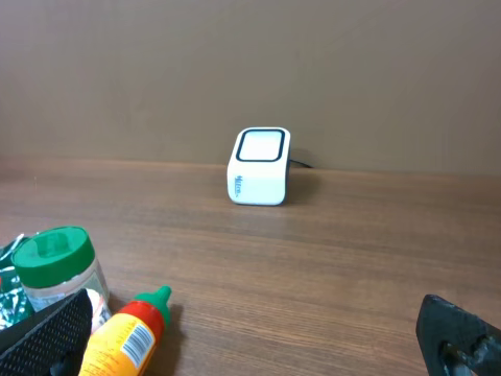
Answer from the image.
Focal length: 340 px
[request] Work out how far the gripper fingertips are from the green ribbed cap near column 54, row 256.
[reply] about 272 mm
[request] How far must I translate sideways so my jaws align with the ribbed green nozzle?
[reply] left: 92 mm
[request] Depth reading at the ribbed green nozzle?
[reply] about 315 mm
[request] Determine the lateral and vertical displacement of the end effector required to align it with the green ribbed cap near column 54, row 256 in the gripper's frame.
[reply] left: 179 mm, down: 109 mm
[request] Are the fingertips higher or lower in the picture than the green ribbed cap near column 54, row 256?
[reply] lower
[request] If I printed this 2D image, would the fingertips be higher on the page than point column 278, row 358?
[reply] yes
